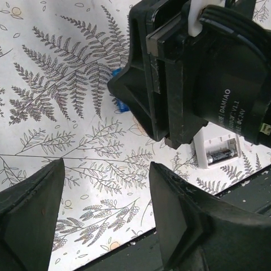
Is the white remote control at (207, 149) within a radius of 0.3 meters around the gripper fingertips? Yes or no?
Yes.
